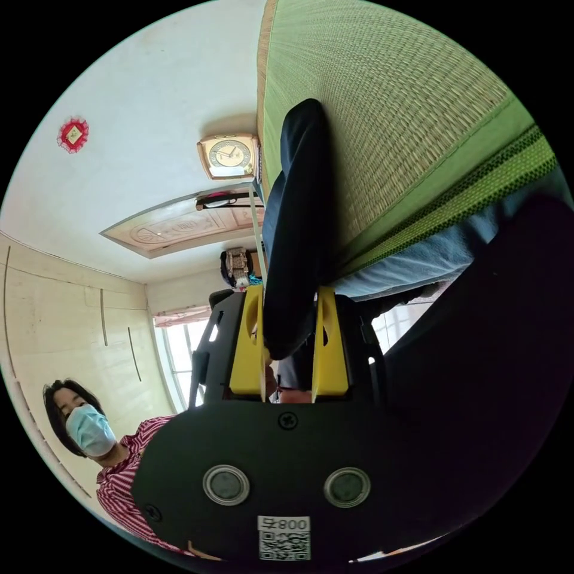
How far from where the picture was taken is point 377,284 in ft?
0.851

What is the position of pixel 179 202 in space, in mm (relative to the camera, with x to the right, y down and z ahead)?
(-1260, -1028, 1517)

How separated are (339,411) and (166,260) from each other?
3.807 m

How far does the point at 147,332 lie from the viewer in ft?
11.716

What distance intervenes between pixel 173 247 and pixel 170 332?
2.817m

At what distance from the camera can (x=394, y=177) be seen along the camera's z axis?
0.102 metres

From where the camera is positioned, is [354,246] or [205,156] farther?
[205,156]

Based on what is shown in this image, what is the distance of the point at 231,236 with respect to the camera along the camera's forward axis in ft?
8.926

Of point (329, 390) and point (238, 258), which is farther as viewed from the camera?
point (238, 258)

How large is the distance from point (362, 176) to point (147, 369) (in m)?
5.362

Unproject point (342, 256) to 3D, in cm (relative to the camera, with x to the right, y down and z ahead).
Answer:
(7.6, -5.2, 23.3)

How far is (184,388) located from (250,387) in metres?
5.842

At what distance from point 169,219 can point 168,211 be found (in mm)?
195

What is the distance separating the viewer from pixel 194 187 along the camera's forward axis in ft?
4.501

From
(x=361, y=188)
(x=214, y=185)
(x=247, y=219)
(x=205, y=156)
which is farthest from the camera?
(x=247, y=219)

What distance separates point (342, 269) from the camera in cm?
24.9

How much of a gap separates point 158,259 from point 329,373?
3.728 meters

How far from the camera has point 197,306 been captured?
3748 mm

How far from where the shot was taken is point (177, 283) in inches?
146.94

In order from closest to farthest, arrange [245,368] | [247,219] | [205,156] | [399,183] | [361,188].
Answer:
[245,368]
[399,183]
[361,188]
[205,156]
[247,219]

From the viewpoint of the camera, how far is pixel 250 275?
3202 millimetres

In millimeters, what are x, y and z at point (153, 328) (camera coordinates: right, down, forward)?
(-3802, 995, 3717)

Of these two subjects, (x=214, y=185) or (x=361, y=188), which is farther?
(x=214, y=185)
